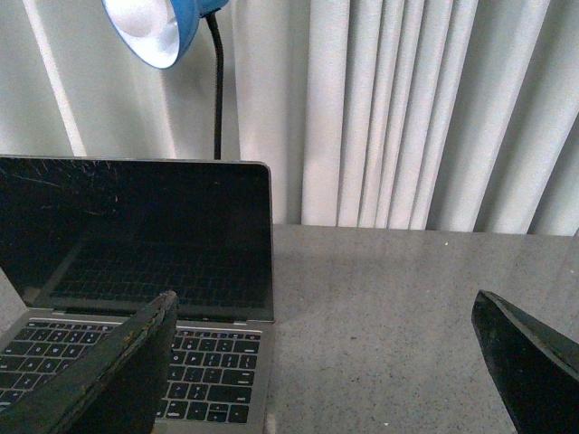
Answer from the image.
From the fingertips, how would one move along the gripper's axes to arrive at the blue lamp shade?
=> Left 14.4 centimeters, up 5.7 centimeters and forward 33.9 centimeters.
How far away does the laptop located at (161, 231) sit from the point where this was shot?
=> ~35.3 centimeters.
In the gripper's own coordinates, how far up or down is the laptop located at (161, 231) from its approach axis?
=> Down 11.5 centimeters.
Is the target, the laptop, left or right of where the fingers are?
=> Left.
